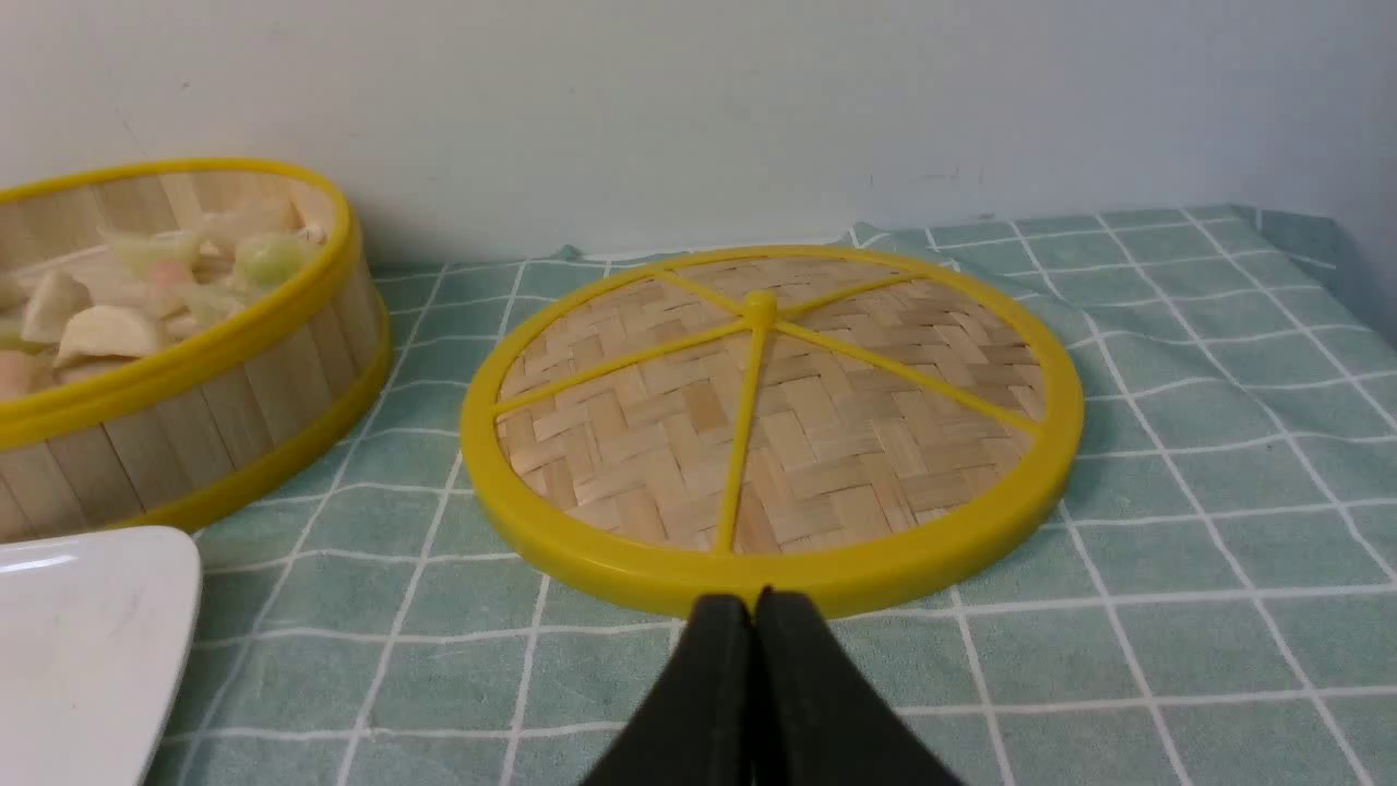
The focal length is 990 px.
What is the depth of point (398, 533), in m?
0.377
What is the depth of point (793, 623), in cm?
10.5
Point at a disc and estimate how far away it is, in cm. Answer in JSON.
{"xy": [655, 437], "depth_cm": 36.9}
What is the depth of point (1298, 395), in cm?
40.1
